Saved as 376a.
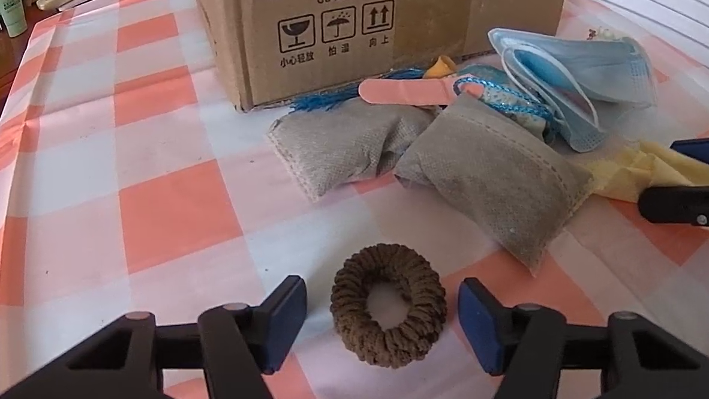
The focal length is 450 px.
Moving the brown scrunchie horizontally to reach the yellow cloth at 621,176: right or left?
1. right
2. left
1

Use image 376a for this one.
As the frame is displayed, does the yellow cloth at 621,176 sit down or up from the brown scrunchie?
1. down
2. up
2

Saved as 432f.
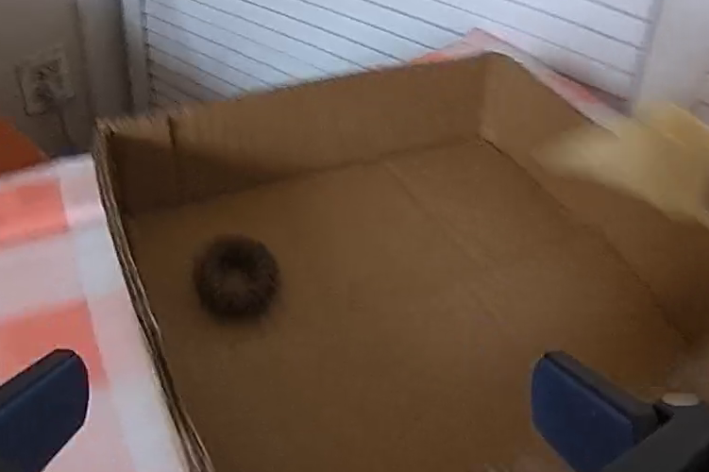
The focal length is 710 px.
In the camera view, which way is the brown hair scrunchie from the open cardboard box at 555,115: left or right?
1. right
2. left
2

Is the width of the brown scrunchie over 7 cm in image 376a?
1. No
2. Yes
1

